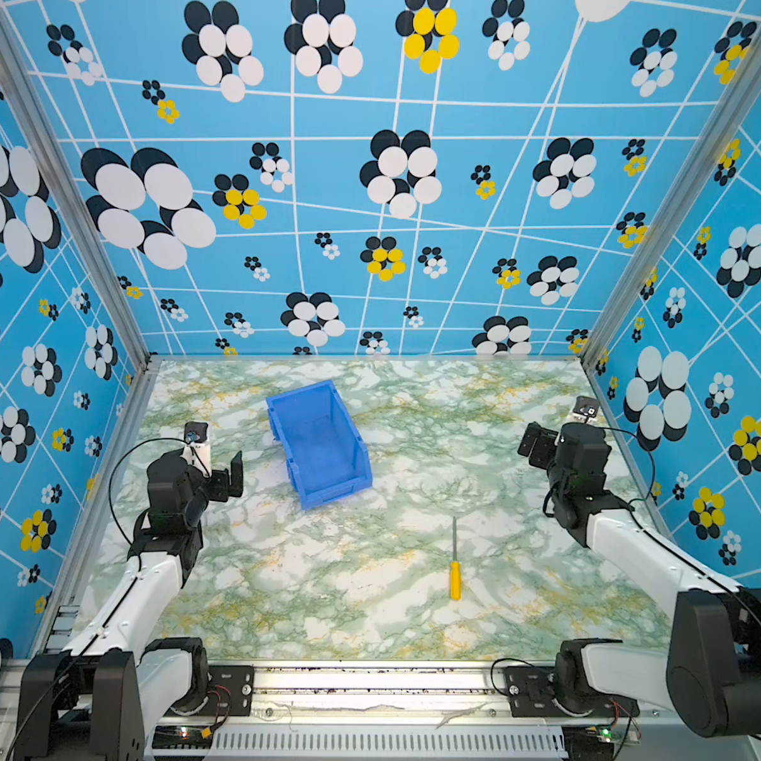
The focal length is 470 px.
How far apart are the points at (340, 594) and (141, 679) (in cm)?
38.2
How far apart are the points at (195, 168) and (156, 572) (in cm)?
73.5
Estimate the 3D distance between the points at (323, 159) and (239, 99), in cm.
17.7
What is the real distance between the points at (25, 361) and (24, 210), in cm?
26.3
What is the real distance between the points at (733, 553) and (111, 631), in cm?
98.1
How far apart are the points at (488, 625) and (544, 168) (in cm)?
85.1
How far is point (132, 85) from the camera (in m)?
0.79
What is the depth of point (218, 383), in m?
1.18
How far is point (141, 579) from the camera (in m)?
0.55
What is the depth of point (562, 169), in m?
0.90
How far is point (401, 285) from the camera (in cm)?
110.6
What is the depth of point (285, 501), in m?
0.97
